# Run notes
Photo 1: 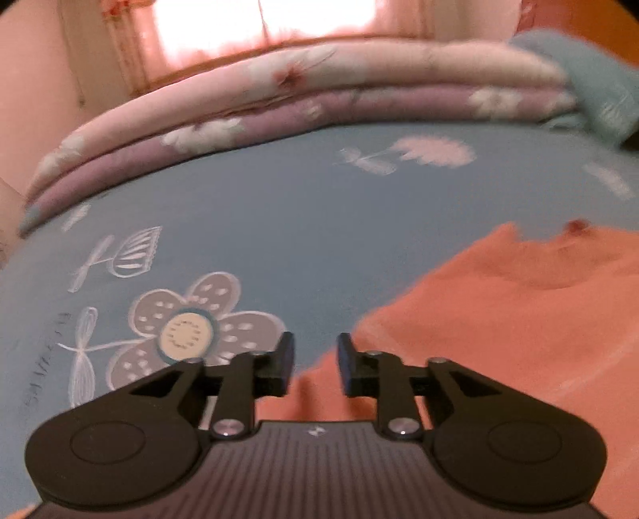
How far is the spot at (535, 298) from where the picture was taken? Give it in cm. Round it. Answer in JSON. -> {"estimate_cm": 20}
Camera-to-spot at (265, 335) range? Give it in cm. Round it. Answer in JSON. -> {"estimate_cm": 23}
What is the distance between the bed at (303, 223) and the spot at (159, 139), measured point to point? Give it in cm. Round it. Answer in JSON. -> {"estimate_cm": 49}
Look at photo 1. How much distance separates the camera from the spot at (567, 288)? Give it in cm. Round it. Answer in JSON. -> {"estimate_cm": 20}
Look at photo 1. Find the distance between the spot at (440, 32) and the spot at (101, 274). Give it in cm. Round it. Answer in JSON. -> {"estimate_cm": 239}
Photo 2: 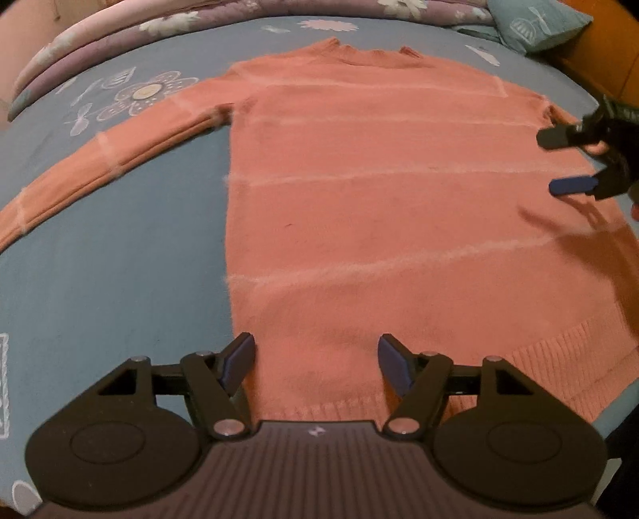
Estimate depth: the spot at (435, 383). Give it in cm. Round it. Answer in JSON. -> {"estimate_cm": 8}
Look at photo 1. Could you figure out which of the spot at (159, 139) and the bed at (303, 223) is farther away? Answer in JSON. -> {"estimate": "spot at (159, 139)"}
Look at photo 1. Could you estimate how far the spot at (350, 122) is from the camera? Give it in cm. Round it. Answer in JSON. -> {"estimate_cm": 61}
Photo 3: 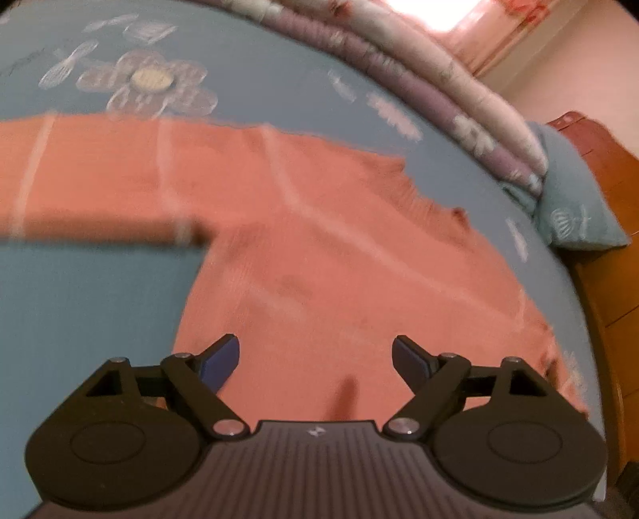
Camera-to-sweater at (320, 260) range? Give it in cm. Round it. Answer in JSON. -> {"estimate_cm": 22}
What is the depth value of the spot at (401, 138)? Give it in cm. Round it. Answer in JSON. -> {"estimate_cm": 50}
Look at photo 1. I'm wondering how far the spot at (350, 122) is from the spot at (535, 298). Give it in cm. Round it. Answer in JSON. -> {"estimate_cm": 55}
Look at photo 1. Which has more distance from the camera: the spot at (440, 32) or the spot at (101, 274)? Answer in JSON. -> {"estimate": "spot at (440, 32)"}
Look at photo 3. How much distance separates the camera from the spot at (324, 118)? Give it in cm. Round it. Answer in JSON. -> {"estimate_cm": 38}
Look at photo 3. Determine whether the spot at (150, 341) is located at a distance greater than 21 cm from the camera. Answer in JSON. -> {"estimate": false}
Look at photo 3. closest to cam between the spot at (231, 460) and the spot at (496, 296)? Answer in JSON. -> {"estimate": "spot at (231, 460)"}
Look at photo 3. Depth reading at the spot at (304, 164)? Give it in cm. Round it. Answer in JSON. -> {"estimate_cm": 27}
